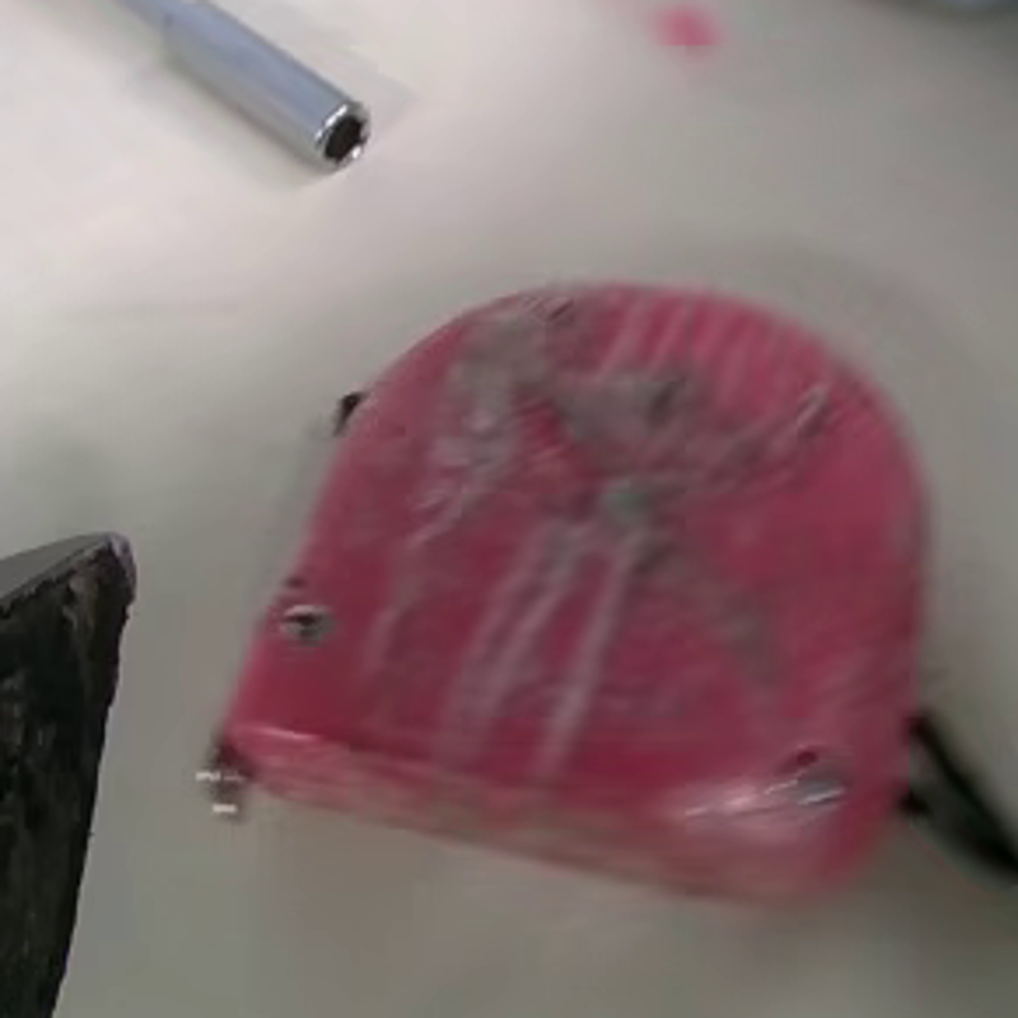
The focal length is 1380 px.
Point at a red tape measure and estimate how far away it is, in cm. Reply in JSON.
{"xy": [578, 592], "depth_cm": 10.9}
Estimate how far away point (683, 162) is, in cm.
15.9
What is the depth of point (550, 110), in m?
0.165
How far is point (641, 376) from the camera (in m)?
0.120
